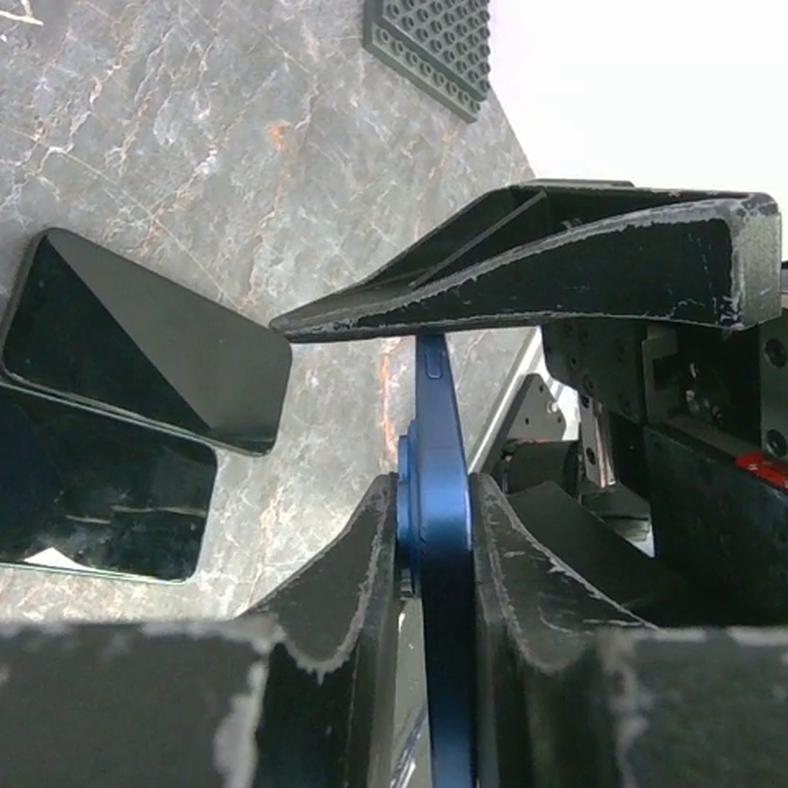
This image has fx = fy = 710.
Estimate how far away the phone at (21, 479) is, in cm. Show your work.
Physical size ≈ 7.1 cm
Edges: (7, 563), (37, 392)
Apparent size = √((37 - 7)² + (563 - 392)²) = 174 px
Distance from the camera = focal length × physical size / apparent size = 710 × 7.1 / 174 = 29.0 cm
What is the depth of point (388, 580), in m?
0.090
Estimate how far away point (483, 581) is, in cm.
9.0
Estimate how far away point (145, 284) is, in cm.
34.2
